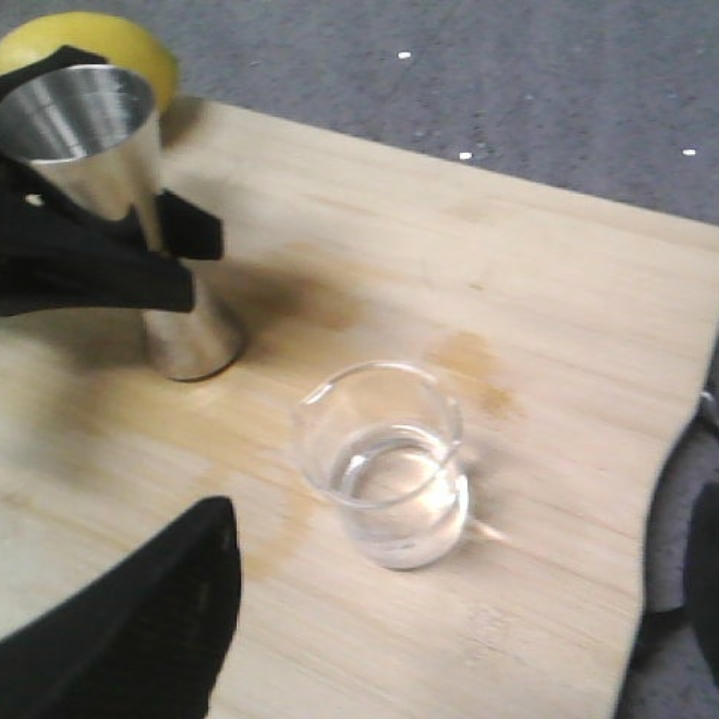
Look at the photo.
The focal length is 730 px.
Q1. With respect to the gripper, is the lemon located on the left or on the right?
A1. left

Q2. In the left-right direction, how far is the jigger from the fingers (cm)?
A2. 12.3 centimetres left

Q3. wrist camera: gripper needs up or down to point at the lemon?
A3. up

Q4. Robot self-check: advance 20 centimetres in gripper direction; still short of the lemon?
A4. yes

